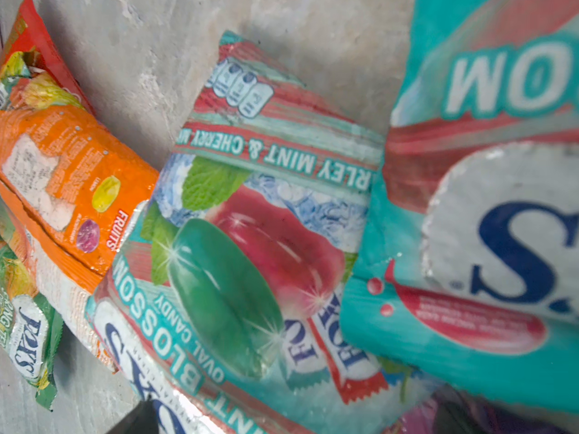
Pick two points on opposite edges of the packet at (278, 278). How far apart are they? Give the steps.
Physical size ≈ 12.3 cm
Edges: (166, 431), (380, 140)
Size in pixels = √((380 − 166)² + (431 − 140)²) = 361 px
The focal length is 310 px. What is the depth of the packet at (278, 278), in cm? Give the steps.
Distance = focal length × physical size ÷ size in pixels = 310 × 12.3 ÷ 361 = 10.6 cm
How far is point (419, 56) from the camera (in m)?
0.067
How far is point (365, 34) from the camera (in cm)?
10.1
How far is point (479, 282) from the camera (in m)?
0.064
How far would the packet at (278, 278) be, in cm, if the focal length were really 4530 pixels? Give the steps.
Distance = focal length × physical size ÷ size in pixels = 4530 × 12.3 ÷ 361 = 154.3 cm
